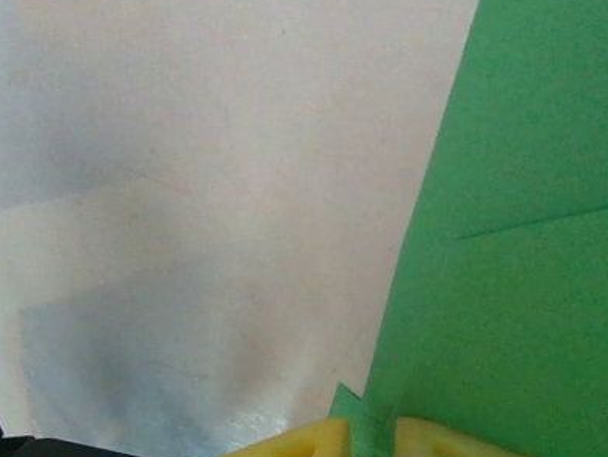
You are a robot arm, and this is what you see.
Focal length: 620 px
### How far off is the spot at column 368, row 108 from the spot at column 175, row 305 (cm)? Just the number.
7.4

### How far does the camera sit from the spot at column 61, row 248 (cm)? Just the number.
18.0

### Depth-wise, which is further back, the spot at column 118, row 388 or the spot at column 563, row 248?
spot at column 118, row 388

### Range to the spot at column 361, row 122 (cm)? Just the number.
8.3

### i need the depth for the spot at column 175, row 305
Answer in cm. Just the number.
13.7

